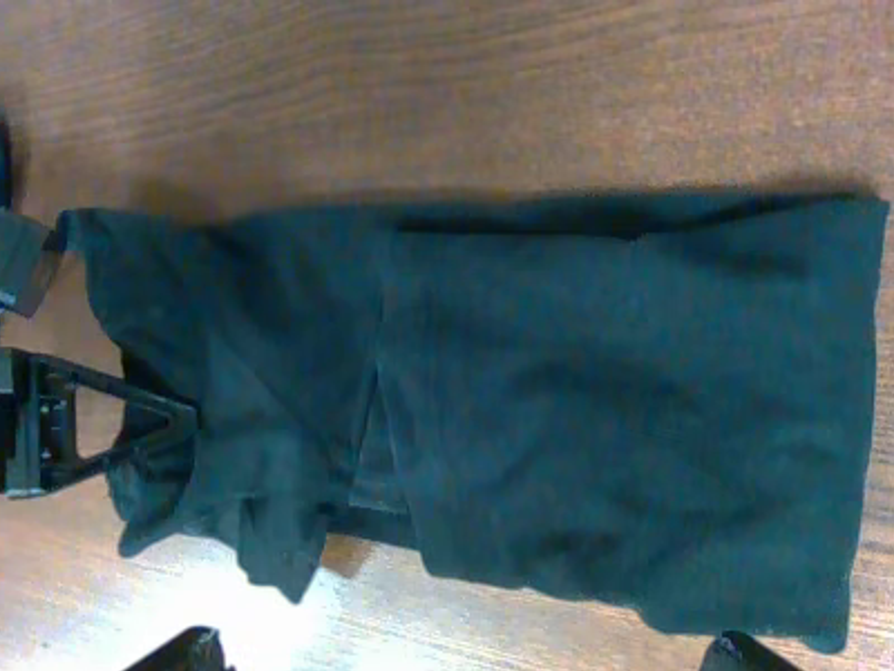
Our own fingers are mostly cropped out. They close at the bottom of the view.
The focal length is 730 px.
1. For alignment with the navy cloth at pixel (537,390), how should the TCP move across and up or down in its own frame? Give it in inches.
It's 1.0 in to the right and 1.4 in down.
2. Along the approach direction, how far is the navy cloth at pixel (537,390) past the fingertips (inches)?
I'd say 6.7 in.
